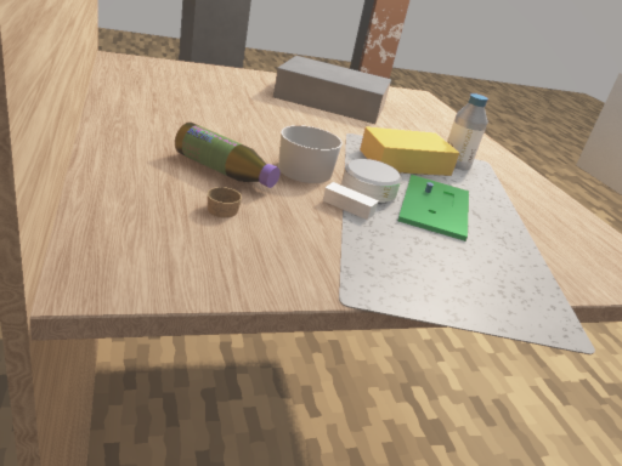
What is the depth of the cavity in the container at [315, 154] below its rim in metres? 0.053 m.
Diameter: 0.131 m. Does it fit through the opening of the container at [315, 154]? No.
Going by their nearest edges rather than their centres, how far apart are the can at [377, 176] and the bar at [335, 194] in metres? 0.020 m.
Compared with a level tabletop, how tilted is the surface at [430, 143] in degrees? 0 degrees.
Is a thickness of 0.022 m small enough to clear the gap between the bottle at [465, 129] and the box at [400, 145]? No.
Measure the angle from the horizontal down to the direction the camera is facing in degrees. 30 degrees.
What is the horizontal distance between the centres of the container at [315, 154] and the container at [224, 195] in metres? 0.197 m.
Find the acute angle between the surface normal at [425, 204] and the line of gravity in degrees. 1 degree.
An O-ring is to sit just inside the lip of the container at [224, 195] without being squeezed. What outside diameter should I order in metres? 0.040 m.
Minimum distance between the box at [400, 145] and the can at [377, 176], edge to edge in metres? 0.043 m.
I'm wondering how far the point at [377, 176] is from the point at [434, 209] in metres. 0.096 m.
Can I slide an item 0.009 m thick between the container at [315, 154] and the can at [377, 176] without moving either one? Yes.
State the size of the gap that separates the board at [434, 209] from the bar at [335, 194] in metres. 0.032 m.
